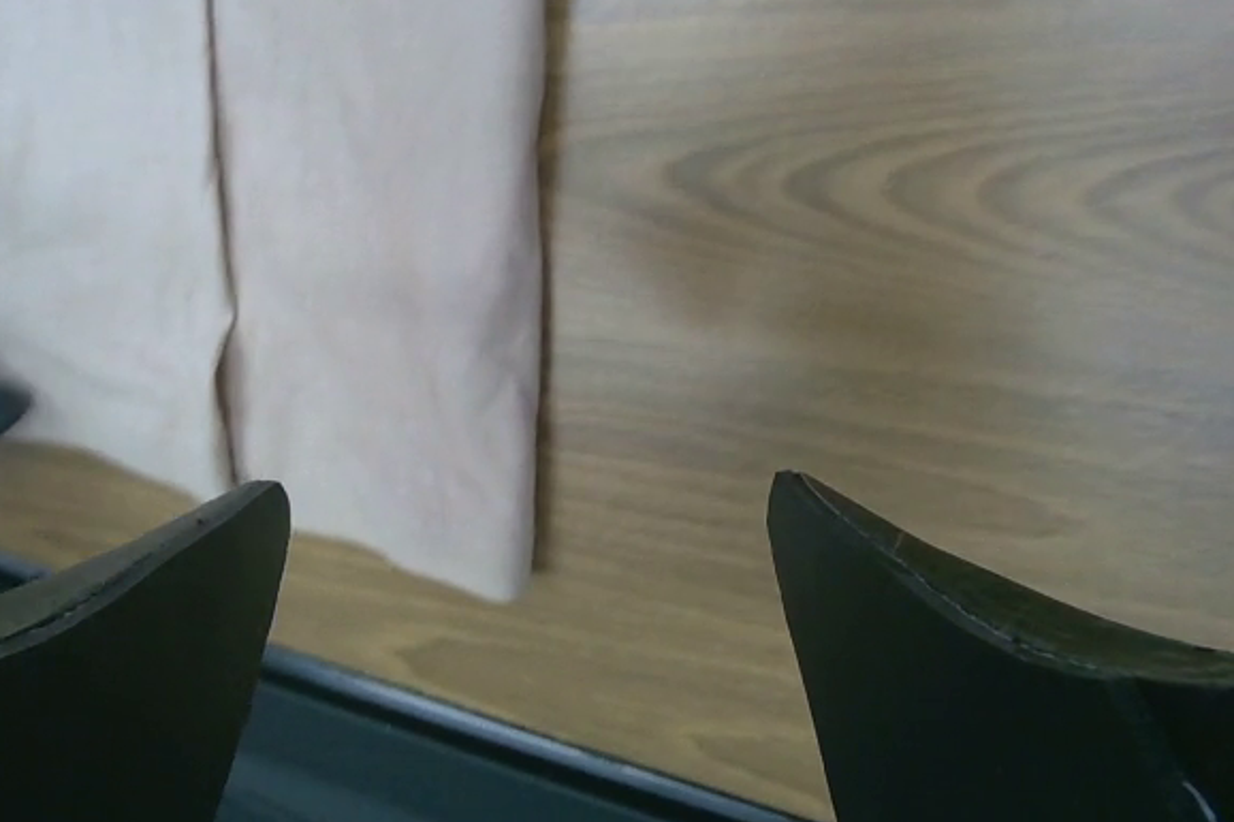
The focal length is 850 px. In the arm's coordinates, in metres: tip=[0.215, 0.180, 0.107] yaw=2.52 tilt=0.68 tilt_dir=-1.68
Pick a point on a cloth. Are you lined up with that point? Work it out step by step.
Cloth: pixel (310, 33)
Going straight down, the gripper lands at: (655, 372)
Error right in the image ≈ -0.097 m
Error up in the image ≈ 0.089 m
Image right, in the arm's axes = (cos(yaw), sin(yaw)) = (cos(2.52), sin(2.52)) = (-0.813, 0.582)
Image up, in the arm's axes = (-sin(yaw), cos(yaw)) = (-0.582, -0.813)
Move = error right × image right + error up × image up = -0.097 × (-0.813, 0.582) + 0.089 × (-0.582, -0.813) = (0.027, -0.129) m
Target = tip + move = (0.215, 0.180) + (0.027, -0.129) = (0.242, 0.051) m
Length of the move = √(0.027² + (-0.129)²) = 0.132 m
Lined up (within 0.02 m)? 0.132 ≥ 0.02, so no
